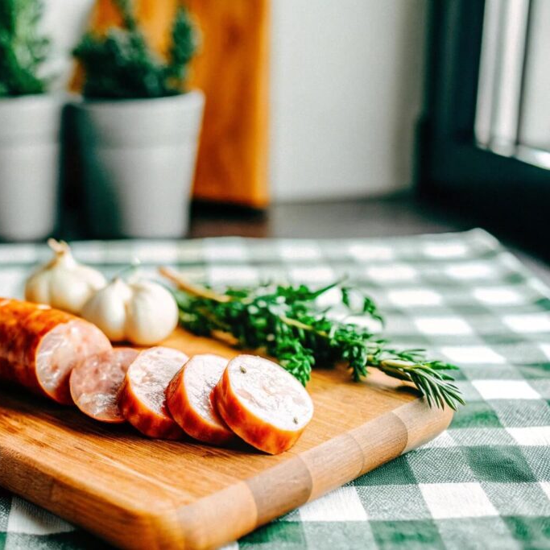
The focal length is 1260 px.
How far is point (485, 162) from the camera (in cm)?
101.5
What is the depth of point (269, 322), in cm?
69.8
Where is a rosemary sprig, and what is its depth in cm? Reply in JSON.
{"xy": [309, 332], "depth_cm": 68.1}
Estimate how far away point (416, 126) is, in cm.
114.7
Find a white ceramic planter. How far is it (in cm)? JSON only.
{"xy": [139, 164], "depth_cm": 100.1}
